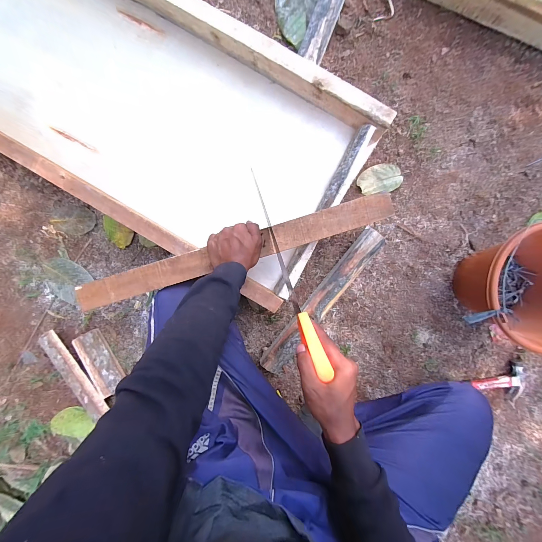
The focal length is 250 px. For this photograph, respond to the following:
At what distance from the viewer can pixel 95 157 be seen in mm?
612

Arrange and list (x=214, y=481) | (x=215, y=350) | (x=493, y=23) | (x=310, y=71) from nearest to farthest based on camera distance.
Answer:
1. (x=215, y=350)
2. (x=214, y=481)
3. (x=310, y=71)
4. (x=493, y=23)

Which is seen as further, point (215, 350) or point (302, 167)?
point (302, 167)

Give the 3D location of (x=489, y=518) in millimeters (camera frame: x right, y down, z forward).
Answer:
(575, 651, 655)

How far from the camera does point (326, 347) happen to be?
34.9cm

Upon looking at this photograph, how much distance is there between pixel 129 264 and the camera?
0.651m

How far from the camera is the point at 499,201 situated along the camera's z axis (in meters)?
0.628

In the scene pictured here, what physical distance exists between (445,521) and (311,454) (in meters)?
0.240

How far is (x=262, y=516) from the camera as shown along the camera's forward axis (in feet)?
1.090

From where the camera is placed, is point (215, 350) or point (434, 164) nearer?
point (215, 350)

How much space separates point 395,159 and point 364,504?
68.1cm

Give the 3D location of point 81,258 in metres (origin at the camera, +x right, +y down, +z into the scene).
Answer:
(-0.500, -0.032, 0.657)

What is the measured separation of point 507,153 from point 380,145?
319mm

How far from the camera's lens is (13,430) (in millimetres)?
691

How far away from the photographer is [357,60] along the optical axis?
2.017 feet

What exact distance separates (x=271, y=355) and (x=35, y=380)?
0.653 meters

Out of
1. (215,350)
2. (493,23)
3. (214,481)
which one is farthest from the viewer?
(493,23)

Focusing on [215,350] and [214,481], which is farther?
[214,481]

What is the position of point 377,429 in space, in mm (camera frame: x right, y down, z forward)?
(205, 305, 479)

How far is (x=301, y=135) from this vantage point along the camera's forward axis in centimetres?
61.6

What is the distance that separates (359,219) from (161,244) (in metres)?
0.429

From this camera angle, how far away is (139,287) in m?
0.521

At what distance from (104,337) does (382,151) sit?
863mm
